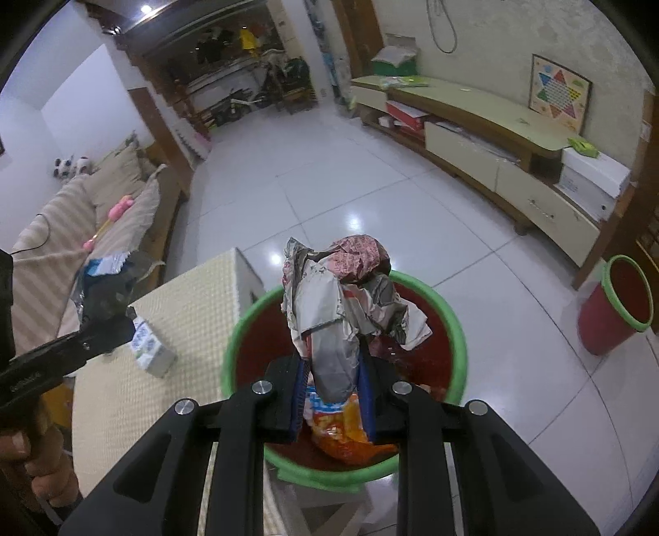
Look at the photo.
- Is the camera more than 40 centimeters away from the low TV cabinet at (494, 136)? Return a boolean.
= True
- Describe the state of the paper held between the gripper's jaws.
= The paper is crumpled up.
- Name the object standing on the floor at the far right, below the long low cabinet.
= A red bin with a green rim
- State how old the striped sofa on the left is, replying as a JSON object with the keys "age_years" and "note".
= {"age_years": null, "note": "The sofa's age can't be told from the photo."}
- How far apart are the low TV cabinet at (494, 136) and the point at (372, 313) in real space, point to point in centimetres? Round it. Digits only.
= 100
